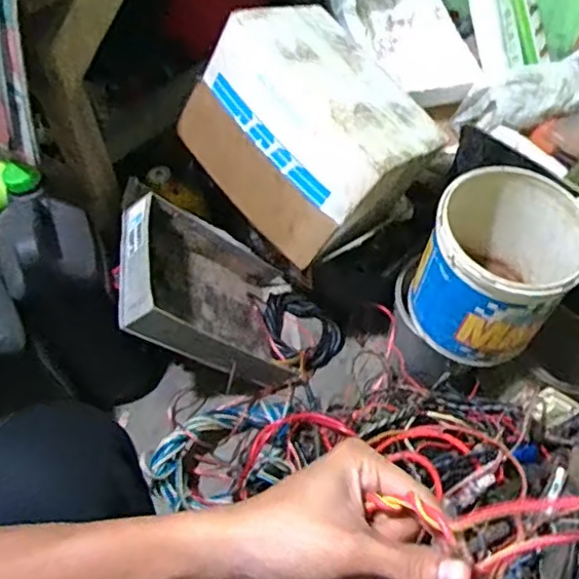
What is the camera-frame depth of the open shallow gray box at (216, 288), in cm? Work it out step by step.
Edges: (119, 297), (295, 373)
Physical size across the view ≈ 28.9 cm
Apparent size = √((295 - 119)² + (373 - 297)²) = 192 px
Focal length ≈ 610 px
Distance from the camera = focal length × physical size / apparent size = 610 × 28.9 / 192 = 91.8 cm
